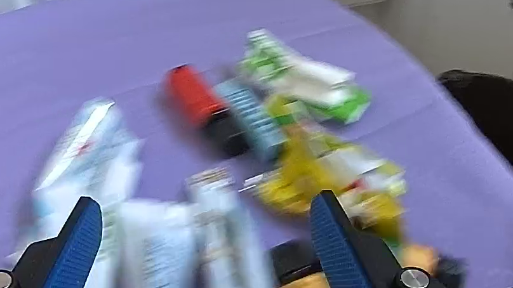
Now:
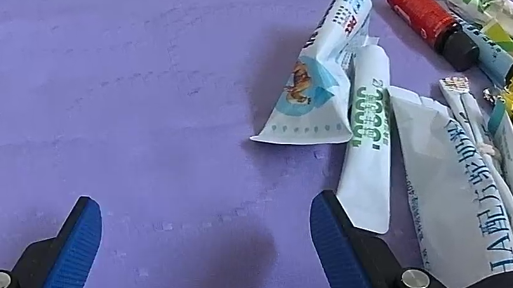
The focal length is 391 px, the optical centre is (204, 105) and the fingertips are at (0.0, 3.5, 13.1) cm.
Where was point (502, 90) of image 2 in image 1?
[270, 176]
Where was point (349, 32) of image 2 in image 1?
[86, 152]
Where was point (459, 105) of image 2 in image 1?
[202, 206]
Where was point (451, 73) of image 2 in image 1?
[217, 163]
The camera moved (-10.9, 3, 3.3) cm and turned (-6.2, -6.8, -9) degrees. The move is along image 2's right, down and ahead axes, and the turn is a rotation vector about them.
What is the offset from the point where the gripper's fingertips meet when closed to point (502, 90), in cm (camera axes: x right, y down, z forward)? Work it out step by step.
Match in image 1: (270, 176)
Lens distortion: too large to triangulate
Estimated depth ≈ 16.8 cm
Right of the camera ≈ 16.3 cm
Down from the camera ≈ -0.8 cm
Offset = (right, down, depth) - fingertips = (16.3, -0.8, 16.8) - (0.0, 3.5, 13.1) = (16.3, -4.3, 3.7) cm
Between the fingers? no
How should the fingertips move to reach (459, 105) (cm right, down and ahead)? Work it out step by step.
Match in image 1: (202, 206)
Lens distortion: too large to triangulate
Estimated depth ≈ 16.3 cm
Right of the camera ≈ 12.6 cm
Down from the camera ≈ 0.0 cm
Offset = (right, down, depth) - fingertips = (12.6, 0.0, 16.3) - (0.0, 3.5, 13.1) = (12.6, -3.5, 3.2) cm
Between the fingers? no
